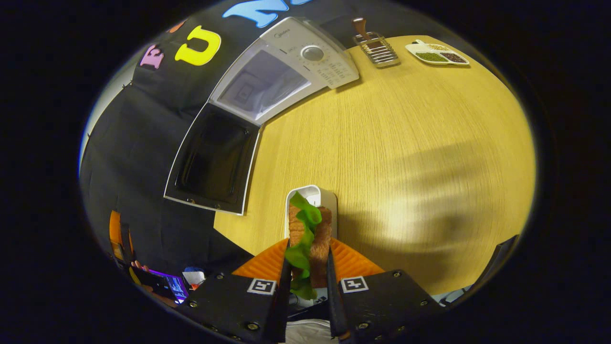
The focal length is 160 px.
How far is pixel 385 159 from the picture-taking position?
0.201 m

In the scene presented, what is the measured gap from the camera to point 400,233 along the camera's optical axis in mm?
154

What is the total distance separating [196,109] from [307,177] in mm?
1072

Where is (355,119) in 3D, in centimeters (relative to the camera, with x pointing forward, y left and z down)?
(26.1, -9.2, -11.9)

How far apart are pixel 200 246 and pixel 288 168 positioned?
1117 millimetres

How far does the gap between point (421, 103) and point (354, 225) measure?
0.248m

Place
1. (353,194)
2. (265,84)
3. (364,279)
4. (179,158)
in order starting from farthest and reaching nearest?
(265,84)
(179,158)
(353,194)
(364,279)

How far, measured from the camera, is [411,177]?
167 millimetres

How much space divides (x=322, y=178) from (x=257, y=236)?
240mm

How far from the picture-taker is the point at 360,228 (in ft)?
0.634

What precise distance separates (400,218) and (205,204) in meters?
0.413

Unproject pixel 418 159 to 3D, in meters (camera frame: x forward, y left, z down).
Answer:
(0.166, -0.150, -0.025)

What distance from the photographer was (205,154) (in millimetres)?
359

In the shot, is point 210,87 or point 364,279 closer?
point 364,279

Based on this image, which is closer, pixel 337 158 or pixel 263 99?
pixel 337 158

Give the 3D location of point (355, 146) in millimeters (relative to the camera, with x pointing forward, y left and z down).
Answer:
(244, -82, -54)

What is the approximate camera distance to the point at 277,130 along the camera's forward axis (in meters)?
0.448

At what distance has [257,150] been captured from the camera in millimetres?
486

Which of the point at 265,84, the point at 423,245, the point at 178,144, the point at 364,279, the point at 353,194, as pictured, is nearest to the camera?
the point at 364,279

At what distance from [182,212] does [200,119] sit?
3.234 ft

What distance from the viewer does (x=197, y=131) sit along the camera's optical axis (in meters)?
0.341

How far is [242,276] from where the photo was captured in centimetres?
6.6

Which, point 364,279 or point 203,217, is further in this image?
point 203,217
